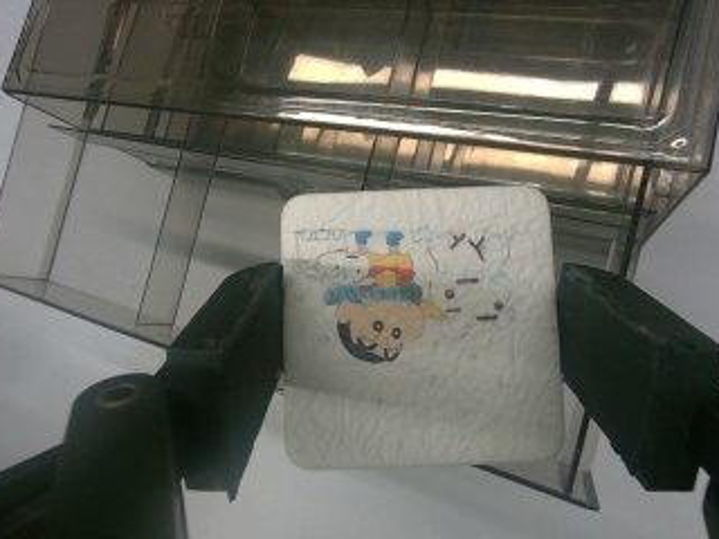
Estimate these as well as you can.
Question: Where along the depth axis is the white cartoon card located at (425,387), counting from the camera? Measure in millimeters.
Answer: around 85mm

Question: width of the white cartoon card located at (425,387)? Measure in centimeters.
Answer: around 4.8cm

